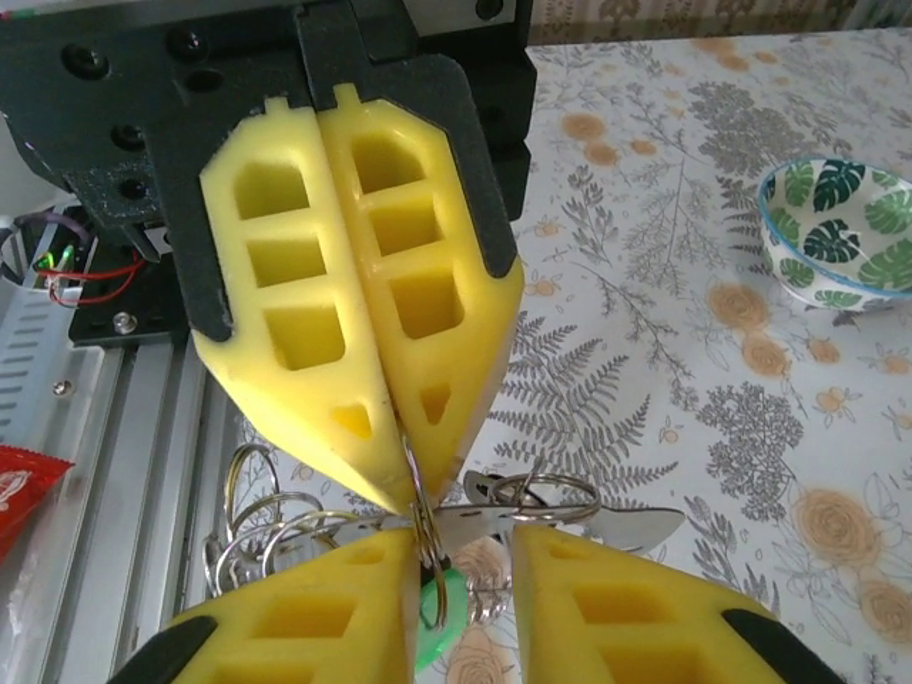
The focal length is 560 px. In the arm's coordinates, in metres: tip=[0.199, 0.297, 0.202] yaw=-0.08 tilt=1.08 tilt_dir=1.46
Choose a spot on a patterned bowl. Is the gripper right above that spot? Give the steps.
Patterned bowl: pixel (837, 214)
Going straight down, the gripper lands at: (446, 678)
Offset right in the image ≈ 0.276 m
Offset up in the image ≈ 0.275 m
Image right, in the arm's axes = (cos(yaw), sin(yaw)) = (cos(-0.08), sin(-0.08)) = (0.997, -0.080)
Image up, in the arm's axes = (-sin(yaw), cos(yaw)) = (0.080, 0.997)
Move = offset right × image right + offset up × image up = 0.276 × (0.997, -0.080) + 0.275 × (0.080, 0.997) = (0.297, 0.252) m
Goal = tip + move = (0.199, 0.297) + (0.297, 0.252) = (0.496, 0.549) m
Length of the move = √(0.297² + 0.252²) = 0.390 m
Lined up (within 0.02 m)? 0.390 ≥ 0.02, so no
